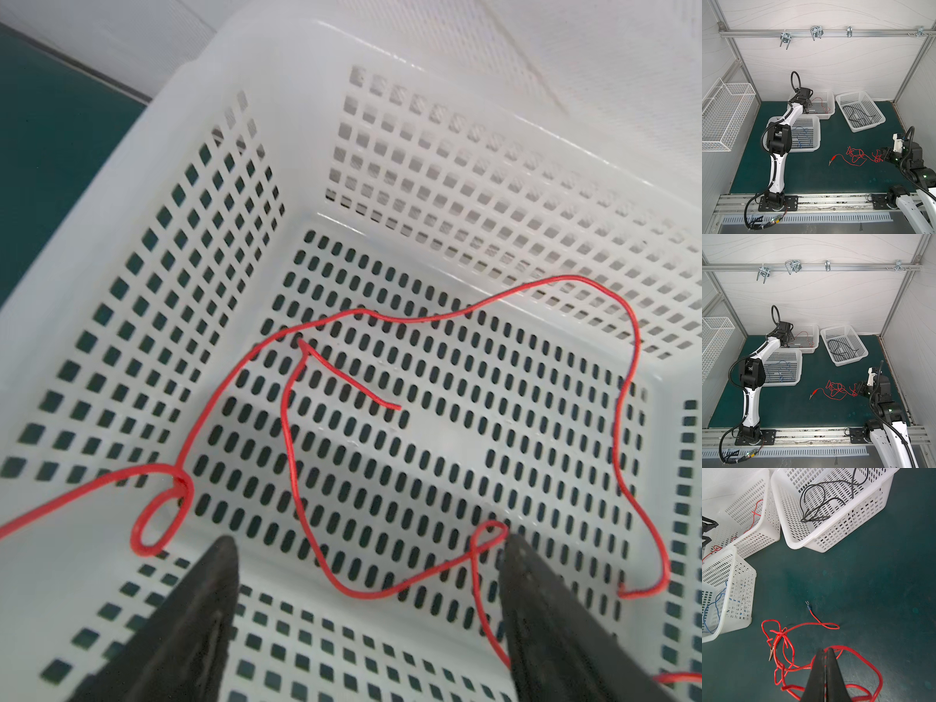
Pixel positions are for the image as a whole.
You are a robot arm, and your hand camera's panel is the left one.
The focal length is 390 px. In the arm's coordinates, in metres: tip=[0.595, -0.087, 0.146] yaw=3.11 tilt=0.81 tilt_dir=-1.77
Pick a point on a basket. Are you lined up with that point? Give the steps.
Basket: at (12, 340)
Spot straight below the gripper: (319, 519)
Gap right in the image ≈ -0.104 m
Gap up in the image ≈ 0.056 m
Image right, in the arm's axes = (cos(yaw), sin(yaw)) = (cos(3.11), sin(3.11)) = (-1.000, 0.032)
Image up, in the arm's axes = (-sin(yaw), cos(yaw)) = (-0.032, -1.000)
Move = gap right × image right + gap up × image up = -0.104 × (-1.000, 0.032) + 0.056 × (-0.032, -1.000) = (0.102, -0.059) m
Target = tip + move = (0.595, -0.087) + (0.102, -0.059) = (0.697, -0.146) m
Length of the move = √(0.102² + (-0.059)²) = 0.118 m
Lined up (within 0.02 m)? 0.118 ≥ 0.02, so no
